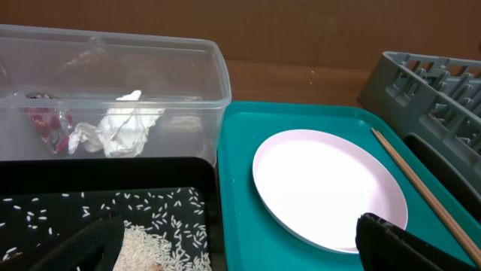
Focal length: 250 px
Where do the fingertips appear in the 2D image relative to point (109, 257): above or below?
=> above
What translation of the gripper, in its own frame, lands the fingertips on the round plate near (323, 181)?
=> right 10.8 cm, down 12.3 cm, forward 19.2 cm
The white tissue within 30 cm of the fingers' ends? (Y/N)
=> Y
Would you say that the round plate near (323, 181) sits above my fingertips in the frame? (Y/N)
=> Y
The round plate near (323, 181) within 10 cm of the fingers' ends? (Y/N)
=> N
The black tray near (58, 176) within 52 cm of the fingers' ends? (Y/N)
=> Y
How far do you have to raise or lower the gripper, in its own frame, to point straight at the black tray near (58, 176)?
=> down 7.2 cm
